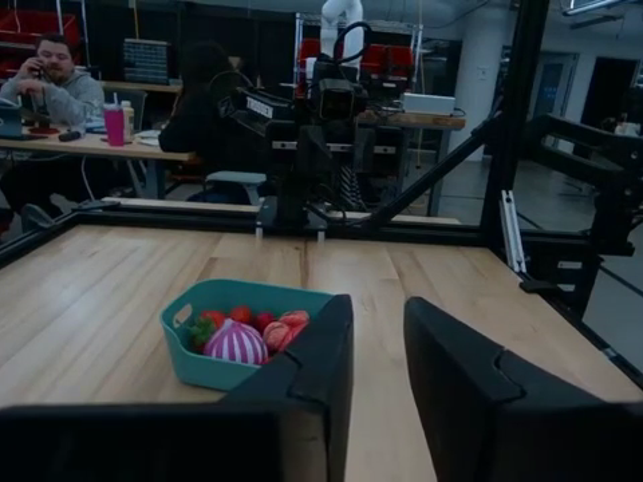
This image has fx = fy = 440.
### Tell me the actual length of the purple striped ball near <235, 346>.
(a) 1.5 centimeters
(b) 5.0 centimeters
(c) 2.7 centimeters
(b)

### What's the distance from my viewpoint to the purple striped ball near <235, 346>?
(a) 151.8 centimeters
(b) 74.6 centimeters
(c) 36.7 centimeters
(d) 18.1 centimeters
(c)

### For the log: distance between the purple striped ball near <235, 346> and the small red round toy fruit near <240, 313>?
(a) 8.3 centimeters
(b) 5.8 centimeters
(b)

